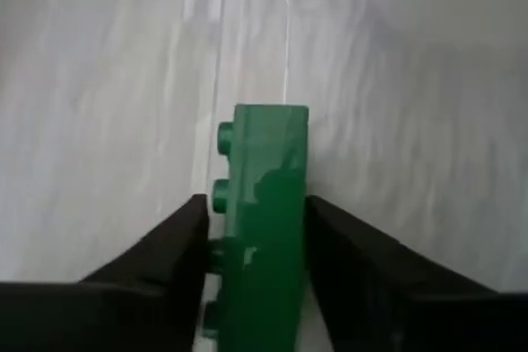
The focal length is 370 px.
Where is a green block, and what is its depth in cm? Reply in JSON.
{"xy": [251, 324], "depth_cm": 8.5}
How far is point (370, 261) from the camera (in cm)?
6.6
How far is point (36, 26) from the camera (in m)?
0.154
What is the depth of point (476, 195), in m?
0.110
